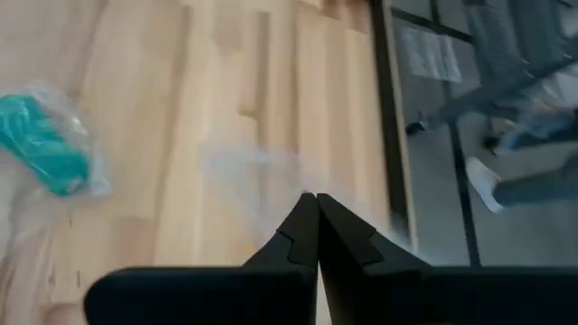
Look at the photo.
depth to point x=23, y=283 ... 277 mm
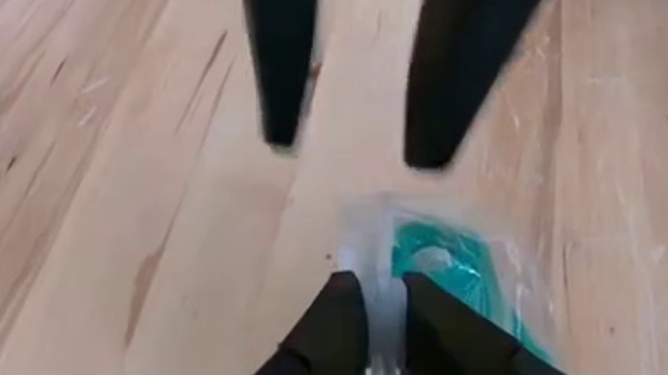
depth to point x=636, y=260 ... 279 mm
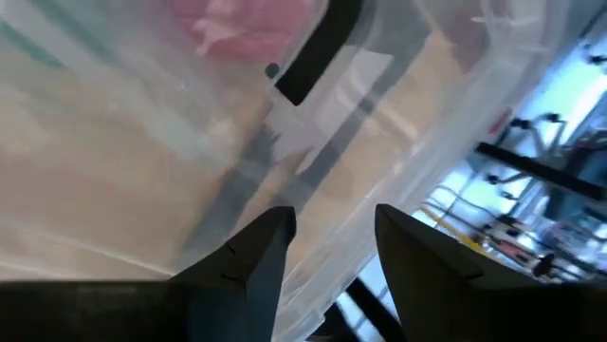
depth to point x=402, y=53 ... 306 mm
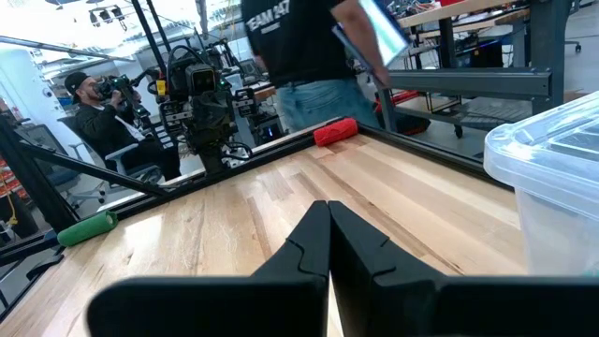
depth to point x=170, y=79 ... 601 mm
